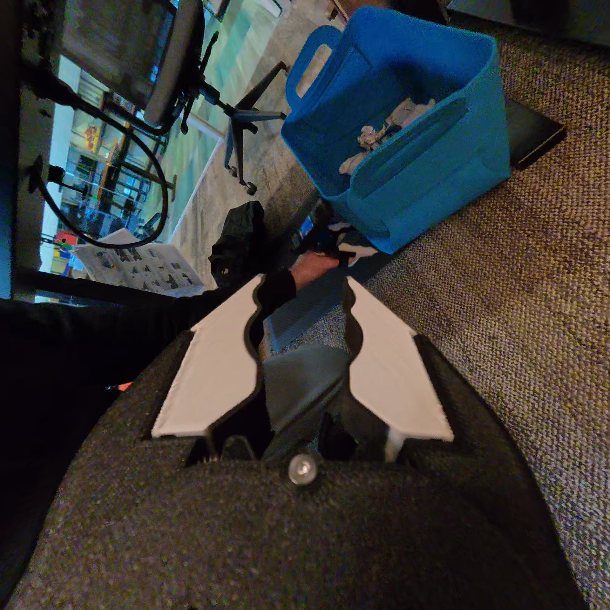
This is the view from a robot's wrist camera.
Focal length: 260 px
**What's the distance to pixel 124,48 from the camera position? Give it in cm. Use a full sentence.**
Pixel 124,48 sits 122 centimeters from the camera.

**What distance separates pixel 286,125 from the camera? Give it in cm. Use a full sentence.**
Relative to the camera, pixel 286,125 sits at a depth of 69 centimeters.

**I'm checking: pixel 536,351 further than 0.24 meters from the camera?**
Yes

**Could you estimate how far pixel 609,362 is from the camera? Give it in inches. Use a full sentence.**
Measured from the camera, pixel 609,362 is 15 inches away.

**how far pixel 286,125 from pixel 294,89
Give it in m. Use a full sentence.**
The 3D distance between pixel 286,125 and pixel 294,89 comes to 0.08 meters.

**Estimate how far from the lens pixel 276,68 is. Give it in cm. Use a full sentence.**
The camera sees pixel 276,68 at a depth of 135 centimeters.

